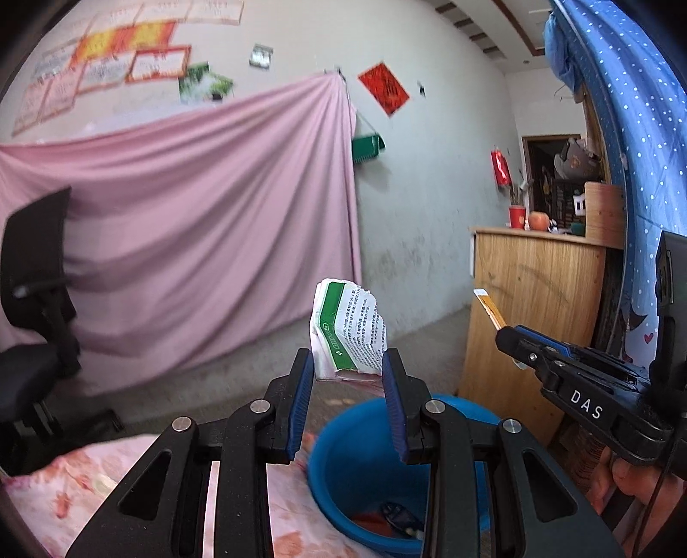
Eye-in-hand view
Estimate the depth separation of the surface at (x=241, y=360) relative to the blue bucket at (x=344, y=451). (in centimeters) Round it. Return JSON.
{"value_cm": 74}

Is the gap between the camera and the surface at (x=530, y=111) smaller than 500cm? Return JSON.
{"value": true}

Which is closer to where the photo was taken from, the surface at (x=504, y=361) or the surface at (x=226, y=206)? Return JSON.
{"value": "surface at (x=504, y=361)"}

